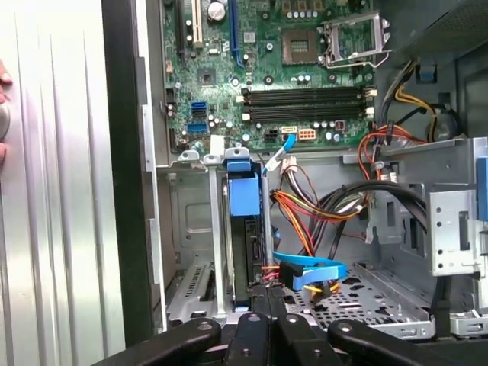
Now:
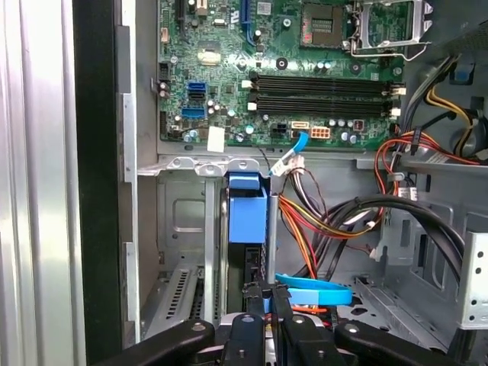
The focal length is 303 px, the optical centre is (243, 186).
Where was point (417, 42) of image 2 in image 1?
[380, 51]
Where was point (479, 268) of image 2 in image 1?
[439, 222]
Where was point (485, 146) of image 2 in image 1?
[456, 134]
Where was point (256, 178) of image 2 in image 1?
[248, 162]
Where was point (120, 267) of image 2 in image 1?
[146, 237]
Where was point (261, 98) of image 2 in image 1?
[254, 110]
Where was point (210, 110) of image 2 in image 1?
[211, 124]
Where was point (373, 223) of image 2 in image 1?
[360, 207]
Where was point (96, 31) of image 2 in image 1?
[121, 62]
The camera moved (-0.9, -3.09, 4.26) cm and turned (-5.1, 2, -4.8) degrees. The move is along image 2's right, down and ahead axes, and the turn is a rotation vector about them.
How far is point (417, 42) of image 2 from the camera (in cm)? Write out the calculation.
Same point in image 1: (380, 51)
Lens distortion: small
Corrected for the turn = (380, 51) rotated by (5.1, -2, 4.8) degrees = (385, 32)
Disparity in x = 385 - 417 = -32 px
Pixels from centre = 385 - 243 = 142 px
Depth = (focal length * move right - pixels from centre * move ahead) / disparity = (303 * (-0.9) - 142 * 4.26) / (-32) = (-272.7 - 604.92) / (-32) = -877.62 / (-32) = 27.4 cm
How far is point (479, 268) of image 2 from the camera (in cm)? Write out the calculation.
Same point in image 1: (439, 222)
Lens distortion: small
Corrected for the turn = (439, 222) rotated by (5.1, -2, 4.8) degrees = (420, 210)
Disparity in x = 420 - 479 = -59 px
Pixels from centre = 420 - 243 = 177 px
Depth = (focal length * move right - pixels from centre * move ahead) / disparity = (303 * (-0.9) - 177 * 4.26) / (-59) = (-272.7 - 754.02) / (-59) = -1026.72 / (-59) = 17.4 cm
